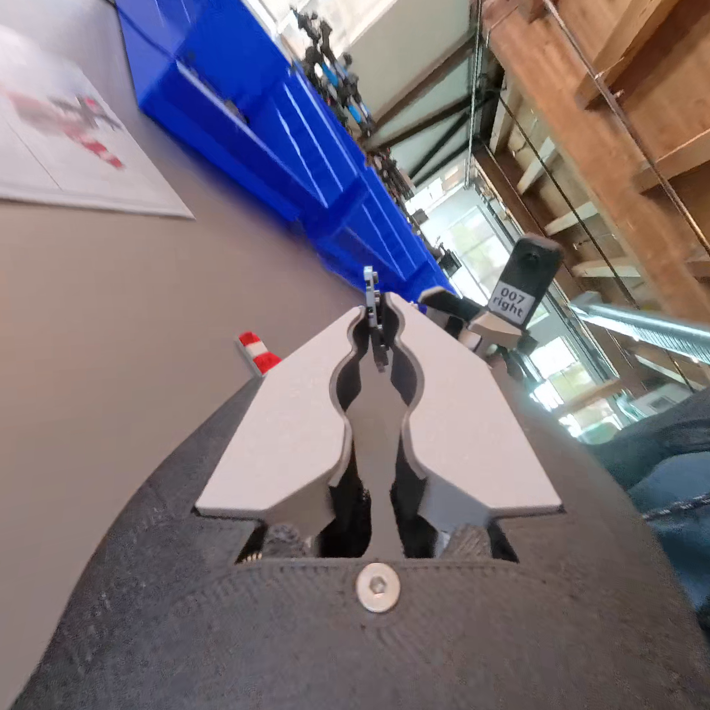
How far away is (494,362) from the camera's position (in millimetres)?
279

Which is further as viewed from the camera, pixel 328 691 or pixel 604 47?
pixel 604 47

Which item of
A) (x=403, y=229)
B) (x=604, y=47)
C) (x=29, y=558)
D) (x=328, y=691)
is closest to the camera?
(x=328, y=691)

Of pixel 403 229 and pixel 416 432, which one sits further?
pixel 403 229

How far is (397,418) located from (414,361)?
30.3cm

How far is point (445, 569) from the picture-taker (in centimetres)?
5.3

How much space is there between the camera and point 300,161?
0.471 metres

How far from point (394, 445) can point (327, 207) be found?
287 mm

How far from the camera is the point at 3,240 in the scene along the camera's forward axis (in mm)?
153

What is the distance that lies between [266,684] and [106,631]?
25 millimetres

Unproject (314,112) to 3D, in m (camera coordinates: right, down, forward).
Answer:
(-0.052, -0.330, 0.488)

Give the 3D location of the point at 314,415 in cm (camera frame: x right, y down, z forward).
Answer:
(-0.9, 1.4, 8.4)

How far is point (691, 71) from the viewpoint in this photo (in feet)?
9.258

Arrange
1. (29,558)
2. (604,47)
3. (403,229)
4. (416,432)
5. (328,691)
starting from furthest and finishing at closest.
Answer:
(604,47)
(403,229)
(29,558)
(416,432)
(328,691)

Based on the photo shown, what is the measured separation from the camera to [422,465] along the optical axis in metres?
0.071

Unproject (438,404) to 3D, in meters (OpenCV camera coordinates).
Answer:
(0.020, 0.012, 0.085)

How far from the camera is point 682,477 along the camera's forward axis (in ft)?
0.802

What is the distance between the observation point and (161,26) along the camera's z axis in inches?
11.67

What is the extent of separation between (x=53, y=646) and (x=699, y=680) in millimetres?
83

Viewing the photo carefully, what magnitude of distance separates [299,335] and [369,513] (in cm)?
15.2

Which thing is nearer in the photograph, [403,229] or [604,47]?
[403,229]

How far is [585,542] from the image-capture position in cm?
5.8

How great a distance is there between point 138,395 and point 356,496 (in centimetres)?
13.7
